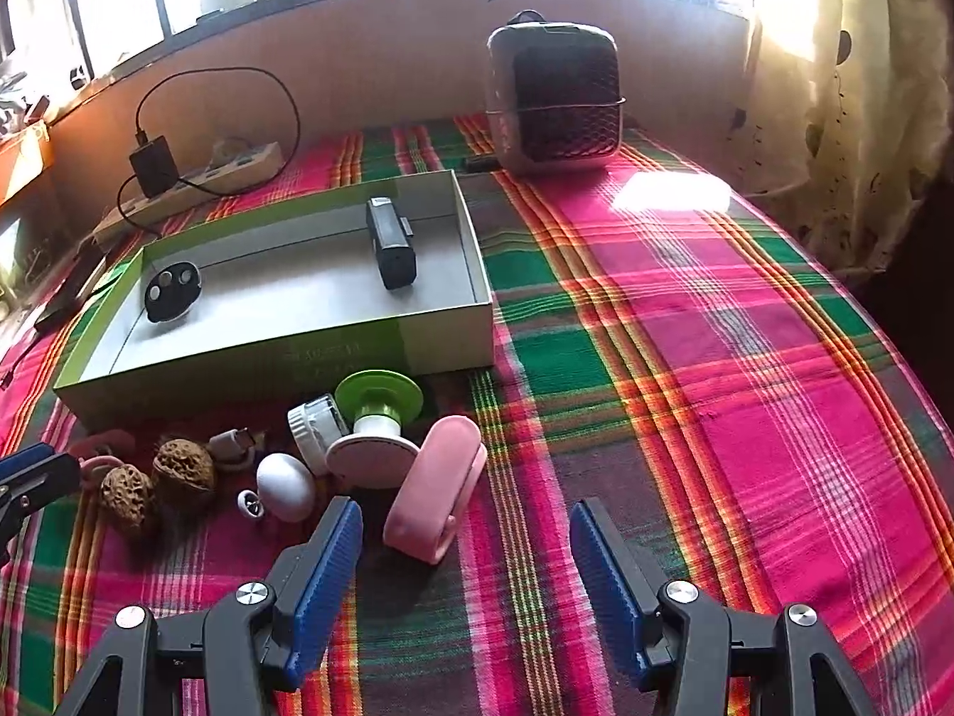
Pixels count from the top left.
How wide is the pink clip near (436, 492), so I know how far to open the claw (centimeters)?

2.1 cm.

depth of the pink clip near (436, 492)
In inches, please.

5.2 in.

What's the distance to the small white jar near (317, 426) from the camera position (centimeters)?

14.8 cm.

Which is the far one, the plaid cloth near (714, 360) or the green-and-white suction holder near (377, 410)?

The plaid cloth.

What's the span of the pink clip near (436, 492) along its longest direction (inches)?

1.9 in.

